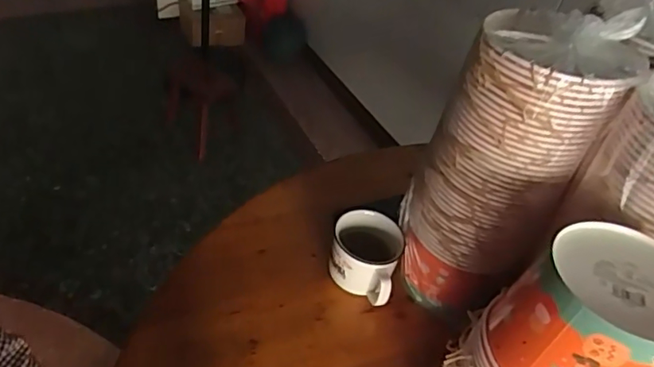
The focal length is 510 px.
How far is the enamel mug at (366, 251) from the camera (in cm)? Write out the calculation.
Edge pixels: (372, 210), (372, 305)
Physical size ≈ 15.3 cm
Apparent size = 305 - 210 = 95 px
Distance = focal length × physical size / apparent size = 510 × 15.3 / 95 = 82.1 cm
